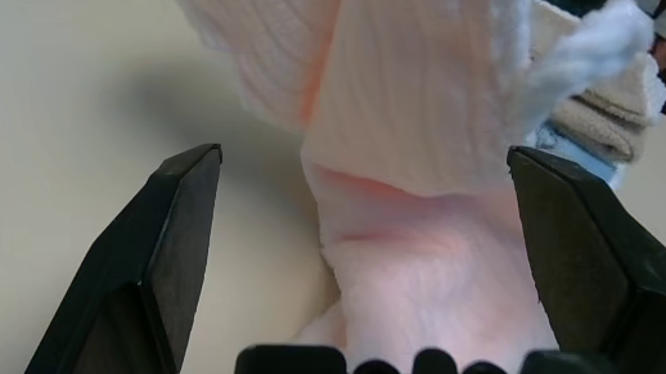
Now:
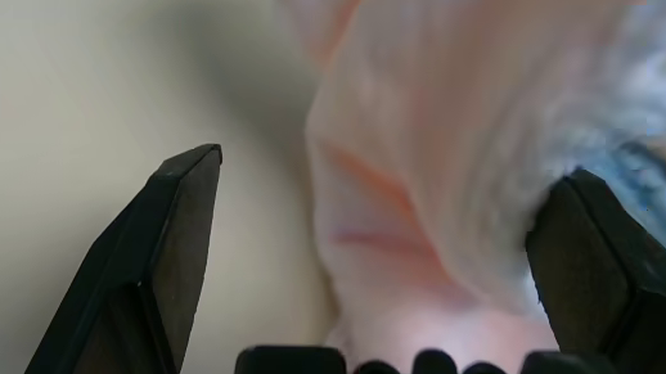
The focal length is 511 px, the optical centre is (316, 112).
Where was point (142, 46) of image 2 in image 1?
[52, 111]
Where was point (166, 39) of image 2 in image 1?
[75, 100]
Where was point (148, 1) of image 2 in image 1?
[52, 71]
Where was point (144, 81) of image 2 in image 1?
[59, 141]
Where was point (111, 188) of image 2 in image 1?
[39, 239]
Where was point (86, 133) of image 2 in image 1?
[8, 195]
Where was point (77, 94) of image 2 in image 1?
out of view
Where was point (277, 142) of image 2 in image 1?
hidden
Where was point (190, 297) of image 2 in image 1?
on the gripper
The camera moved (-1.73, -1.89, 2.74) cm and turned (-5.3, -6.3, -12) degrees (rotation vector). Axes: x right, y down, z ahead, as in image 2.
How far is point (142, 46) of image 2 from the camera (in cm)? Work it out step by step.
Same point in image 1: (52, 111)
Lens distortion: small
Without the rotation = (52, 111) rotated by (5.3, 6.3, 12) degrees = (128, 18)
Disparity in y = 18 − 46 = -28 px
Pixels from centre = 18 − 112 = -94 px
Depth = (focal length × move down − pixels from centre × move ahead) / disparity = (511 × (-1.89) − (-94) × 2.74) / (-28) = (-965.79 − (-257.56)) / (-28) = -708.23 / (-28) = 25.3 cm
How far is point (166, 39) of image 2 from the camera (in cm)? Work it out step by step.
Same point in image 1: (75, 100)
Lens distortion: small
Without the rotation = (75, 100) rotated by (5.3, 6.3, 12) degrees = (150, 12)
Disparity in y = 12 − 39 = -27 px
Pixels from centre = 12 − 112 = -100 px
Depth = (focal length × move down − pixels from centre × move ahead) / disparity = (511 × (-1.89) − (-100) × 2.74) / (-27) = (-965.79 − (-274)) / (-27) = -691.79 / (-27) = 25.6 cm
